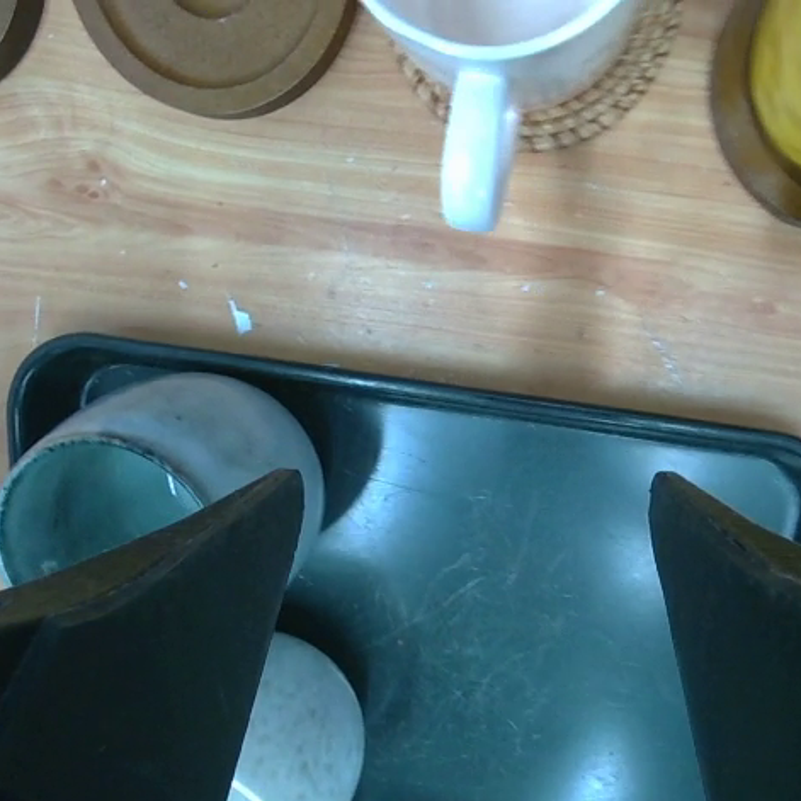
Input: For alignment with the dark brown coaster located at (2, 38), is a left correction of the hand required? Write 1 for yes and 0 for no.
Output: 1
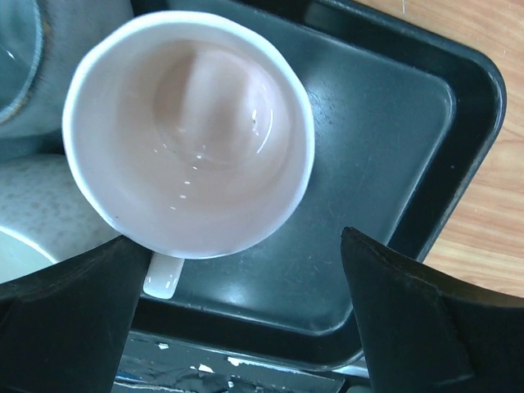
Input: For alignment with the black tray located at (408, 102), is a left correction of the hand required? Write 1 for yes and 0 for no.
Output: 0
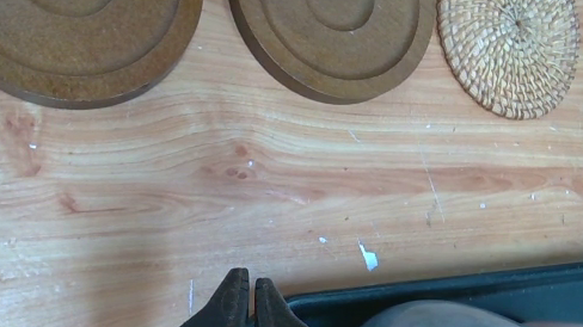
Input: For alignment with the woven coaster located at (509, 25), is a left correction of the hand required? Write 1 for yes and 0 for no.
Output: 0
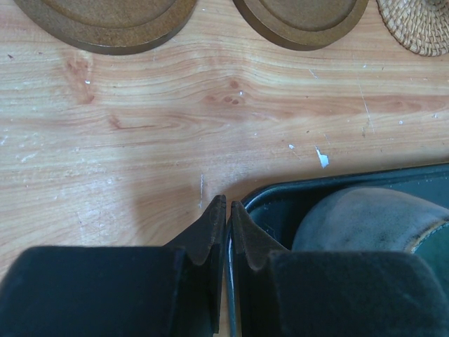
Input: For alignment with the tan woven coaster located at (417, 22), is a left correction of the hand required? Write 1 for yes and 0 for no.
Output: 0
